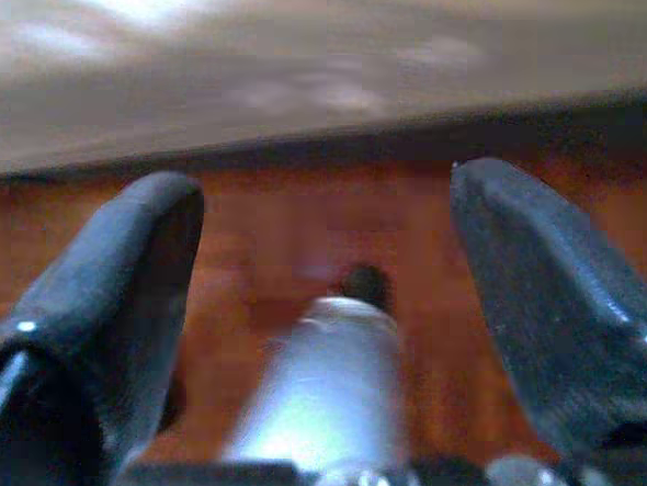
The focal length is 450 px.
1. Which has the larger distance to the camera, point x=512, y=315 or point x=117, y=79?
point x=117, y=79
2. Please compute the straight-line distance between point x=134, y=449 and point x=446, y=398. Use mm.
658
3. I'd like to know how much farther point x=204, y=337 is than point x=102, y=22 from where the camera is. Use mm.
437
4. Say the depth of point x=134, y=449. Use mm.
68
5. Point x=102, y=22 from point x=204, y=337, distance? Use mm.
519
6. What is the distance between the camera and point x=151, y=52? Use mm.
266
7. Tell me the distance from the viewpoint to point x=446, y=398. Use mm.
657
